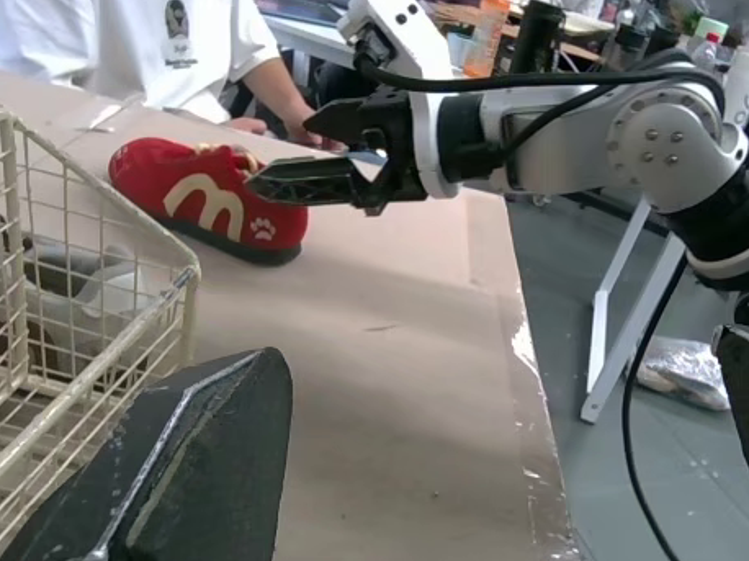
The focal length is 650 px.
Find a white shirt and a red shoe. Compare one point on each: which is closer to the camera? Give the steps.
White shirt: at (120, 13), depth ≈ 90.8 cm
Red shoe: at (190, 188), depth ≈ 42.5 cm
Compare the depths: 42.5 < 90.8
Answer: red shoe
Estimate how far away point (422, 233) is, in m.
0.543
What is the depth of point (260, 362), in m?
0.087
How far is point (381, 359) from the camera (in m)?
0.381
